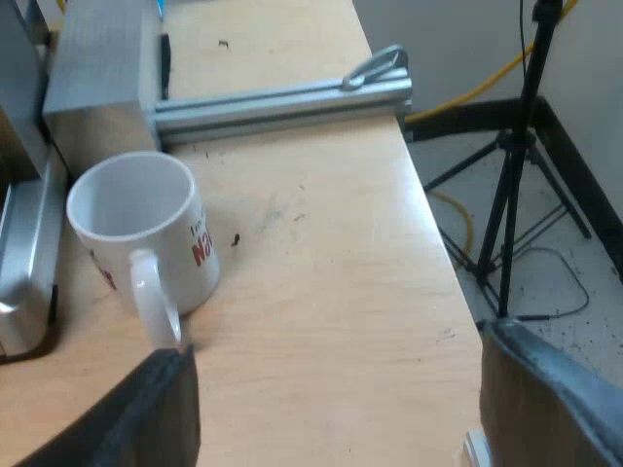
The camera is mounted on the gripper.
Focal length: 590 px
Q: Relative to the camera, is the white mug near (146, 238) farther off than the tripod near (511, 185)?
A: no
Q: Relative to the camera, is the wooden table near (321, 292) farther off than the spot at (385, 159)?
A: no
Q: Relative to the camera, is the spot at (296, 175) farther off than the spot at (534, 151)?
A: no
Q: Relative to the camera, is the spot at (470, 217) farther off than the spot at (386, 378)?
A: yes
Q: Relative to the camera, is the spot at (565, 391) farther off than the spot at (577, 285)?
A: no
Q: Next, the distance between the spot at (296, 175) and the white mug near (146, 238). Report lengths in m.
A: about 0.193 metres
